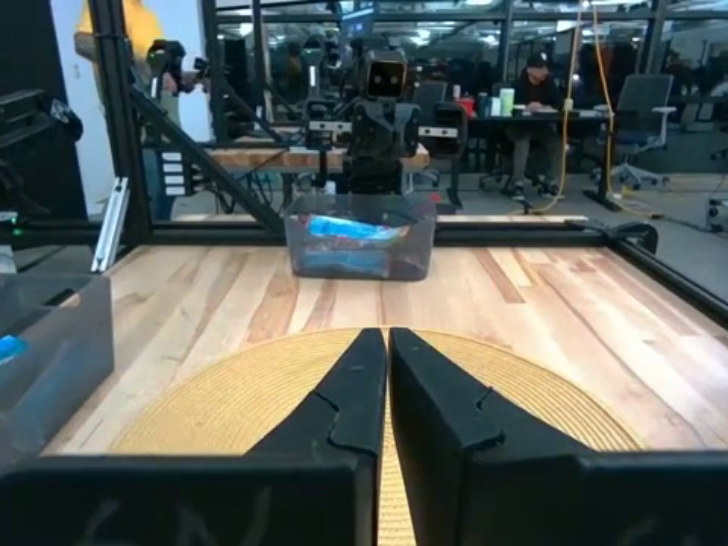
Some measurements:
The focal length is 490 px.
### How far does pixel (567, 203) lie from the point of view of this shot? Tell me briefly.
Close to 4.52m.

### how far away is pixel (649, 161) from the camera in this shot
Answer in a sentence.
The camera is 4.97m from pixel (649, 161).

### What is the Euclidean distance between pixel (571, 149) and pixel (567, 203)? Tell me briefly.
Roughly 0.70m in a straight line.

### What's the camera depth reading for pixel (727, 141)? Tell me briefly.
Around 4.81m.

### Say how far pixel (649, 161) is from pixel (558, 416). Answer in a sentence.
I'd say 5.46m.

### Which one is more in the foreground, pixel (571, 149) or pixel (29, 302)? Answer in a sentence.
Pixel (29, 302) is nearer the lens.

